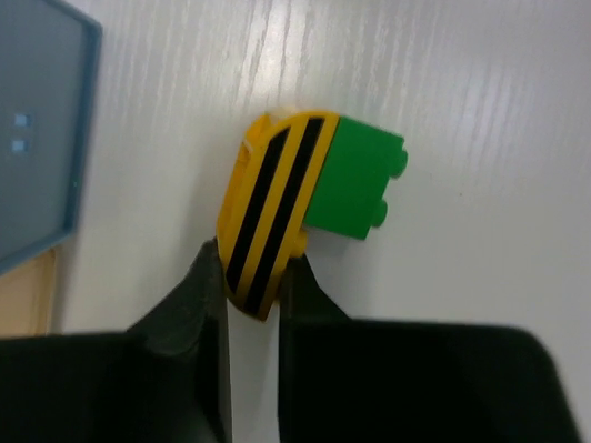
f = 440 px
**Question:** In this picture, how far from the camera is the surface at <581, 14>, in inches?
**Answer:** ~5.6 in.

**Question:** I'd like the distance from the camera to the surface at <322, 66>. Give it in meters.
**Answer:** ~0.143 m.

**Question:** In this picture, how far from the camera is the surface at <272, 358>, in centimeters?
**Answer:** ~16.4 cm.

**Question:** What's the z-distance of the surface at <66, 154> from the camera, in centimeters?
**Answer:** ~13.6 cm.

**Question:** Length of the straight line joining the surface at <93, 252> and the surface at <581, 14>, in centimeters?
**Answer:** ~18.5 cm.

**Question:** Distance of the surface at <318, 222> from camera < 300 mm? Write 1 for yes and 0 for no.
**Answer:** 1

